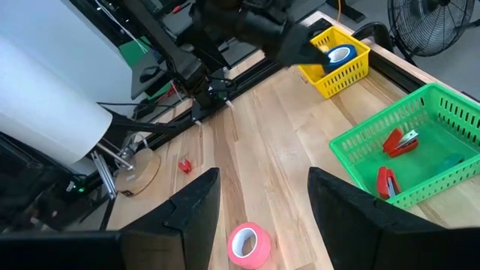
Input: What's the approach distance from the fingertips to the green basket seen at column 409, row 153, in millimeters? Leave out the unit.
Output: 196
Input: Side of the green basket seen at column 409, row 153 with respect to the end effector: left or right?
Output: right
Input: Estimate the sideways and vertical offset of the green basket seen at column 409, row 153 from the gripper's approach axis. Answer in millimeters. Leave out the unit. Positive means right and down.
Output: 209, 80
